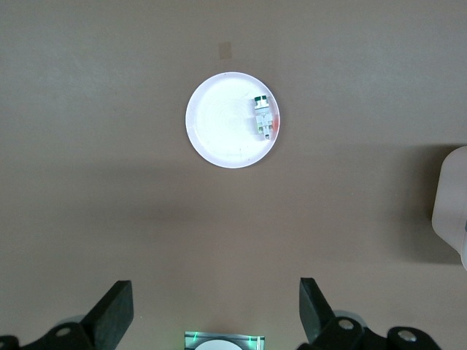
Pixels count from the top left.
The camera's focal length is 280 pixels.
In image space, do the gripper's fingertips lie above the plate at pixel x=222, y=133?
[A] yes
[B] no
[B]
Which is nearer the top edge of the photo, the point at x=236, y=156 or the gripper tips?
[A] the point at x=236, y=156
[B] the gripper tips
[A]
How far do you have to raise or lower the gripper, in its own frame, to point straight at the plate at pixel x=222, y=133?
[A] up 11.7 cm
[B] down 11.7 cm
[A]
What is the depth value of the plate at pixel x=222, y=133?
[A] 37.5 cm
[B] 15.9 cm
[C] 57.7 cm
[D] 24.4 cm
[C]
